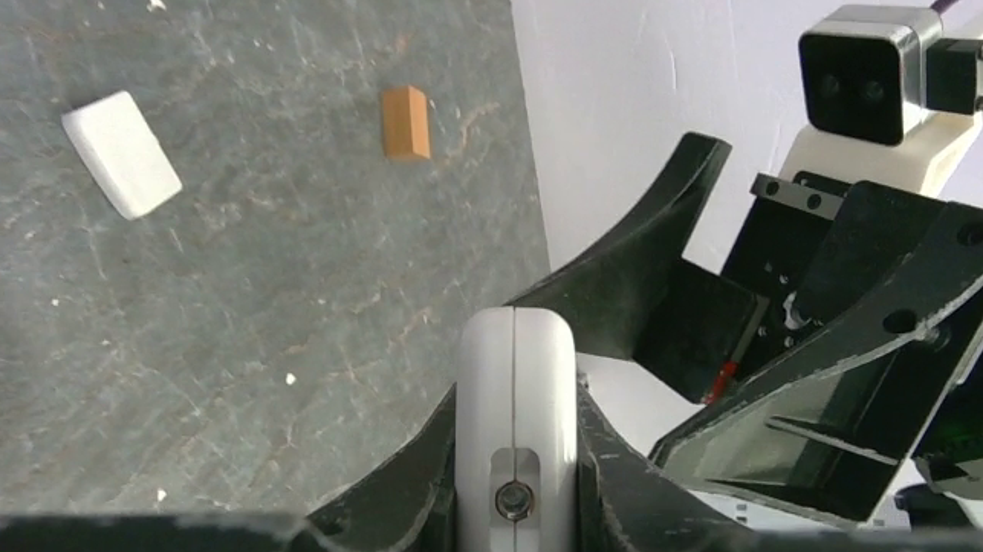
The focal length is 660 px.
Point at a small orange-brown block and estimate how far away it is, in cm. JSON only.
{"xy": [402, 100], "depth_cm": 48.6}
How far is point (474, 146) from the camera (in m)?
0.635
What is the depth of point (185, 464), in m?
0.310
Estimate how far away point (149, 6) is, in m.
0.312
